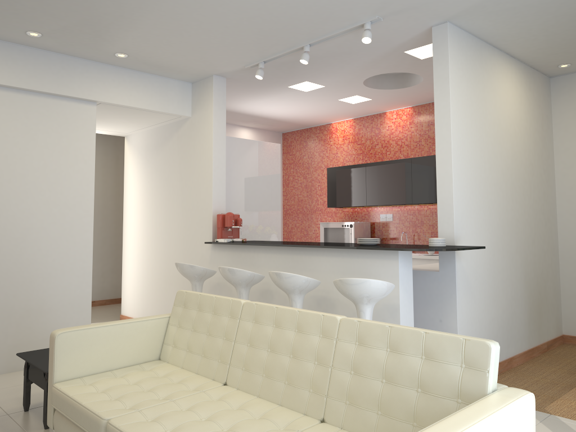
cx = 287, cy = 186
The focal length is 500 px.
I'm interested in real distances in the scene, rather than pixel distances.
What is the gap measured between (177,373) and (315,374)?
3.66 ft

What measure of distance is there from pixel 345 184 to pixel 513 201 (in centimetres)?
316

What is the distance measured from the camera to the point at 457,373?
6.59 feet

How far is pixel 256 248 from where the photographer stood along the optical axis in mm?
5195

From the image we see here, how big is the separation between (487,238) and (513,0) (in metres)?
2.11

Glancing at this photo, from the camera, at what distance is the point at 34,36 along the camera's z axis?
185 inches

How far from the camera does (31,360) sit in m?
3.63

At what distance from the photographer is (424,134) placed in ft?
24.2

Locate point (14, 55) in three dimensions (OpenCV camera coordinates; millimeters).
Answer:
(-2686, -1282, 4888)

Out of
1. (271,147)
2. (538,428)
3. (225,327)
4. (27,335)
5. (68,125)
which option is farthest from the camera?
(271,147)

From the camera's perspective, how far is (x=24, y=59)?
16.2 feet

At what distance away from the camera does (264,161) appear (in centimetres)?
664

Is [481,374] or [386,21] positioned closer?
[481,374]

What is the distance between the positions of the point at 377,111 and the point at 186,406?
606 centimetres

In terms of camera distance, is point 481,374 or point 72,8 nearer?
point 481,374

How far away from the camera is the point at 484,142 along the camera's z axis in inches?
187

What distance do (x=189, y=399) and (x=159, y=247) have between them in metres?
4.14

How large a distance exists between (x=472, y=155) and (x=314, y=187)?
14.9 feet

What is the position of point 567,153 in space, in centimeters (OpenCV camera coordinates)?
(333, -39, 594)

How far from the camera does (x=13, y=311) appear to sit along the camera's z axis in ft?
15.8

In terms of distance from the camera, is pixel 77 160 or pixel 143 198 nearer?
pixel 77 160

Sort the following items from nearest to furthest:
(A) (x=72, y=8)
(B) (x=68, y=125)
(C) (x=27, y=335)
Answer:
1. (A) (x=72, y=8)
2. (C) (x=27, y=335)
3. (B) (x=68, y=125)

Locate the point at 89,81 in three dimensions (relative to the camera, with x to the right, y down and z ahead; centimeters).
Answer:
(-215, -113, 538)
